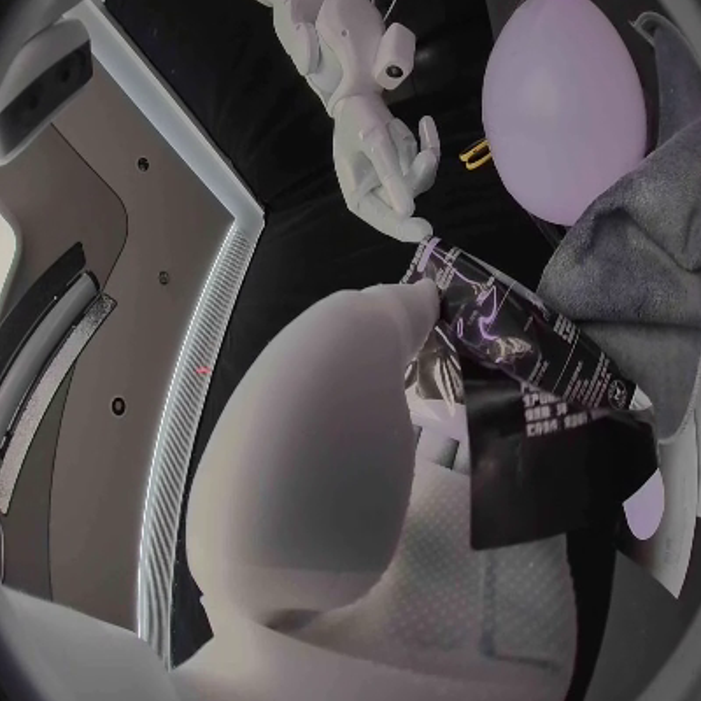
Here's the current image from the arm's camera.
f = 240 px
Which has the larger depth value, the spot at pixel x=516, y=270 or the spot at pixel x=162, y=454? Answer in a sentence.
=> The spot at pixel x=162, y=454 is further away.
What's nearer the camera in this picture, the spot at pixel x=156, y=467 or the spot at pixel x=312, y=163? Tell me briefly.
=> Should be the spot at pixel x=156, y=467.
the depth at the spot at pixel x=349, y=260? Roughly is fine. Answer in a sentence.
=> It's about 39 in away.
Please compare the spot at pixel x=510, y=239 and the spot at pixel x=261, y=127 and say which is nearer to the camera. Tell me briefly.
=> Closer: the spot at pixel x=510, y=239
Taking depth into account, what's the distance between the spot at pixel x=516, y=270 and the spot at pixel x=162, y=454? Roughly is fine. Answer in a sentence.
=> I'd say 68 in.
